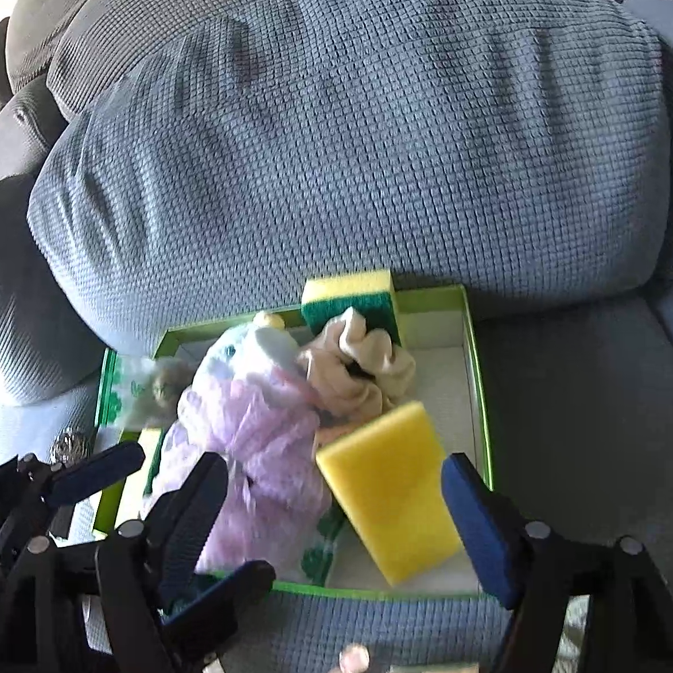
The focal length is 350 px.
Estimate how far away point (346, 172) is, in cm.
20.5
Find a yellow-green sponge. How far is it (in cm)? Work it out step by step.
Location: (326, 298)
Opposite edges: (302, 315), (396, 306)
Apparent size = sqrt((396 - 302)**2 + (315 - 306)**2) = 94 px
True size ~ 6.5 cm
Distance = focal length * true size / apparent size = 350 * 6.5 / 94 = 24.2 cm
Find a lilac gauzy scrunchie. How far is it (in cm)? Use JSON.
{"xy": [278, 495], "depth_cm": 17.6}
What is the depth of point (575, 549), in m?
0.060
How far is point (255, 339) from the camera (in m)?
0.222
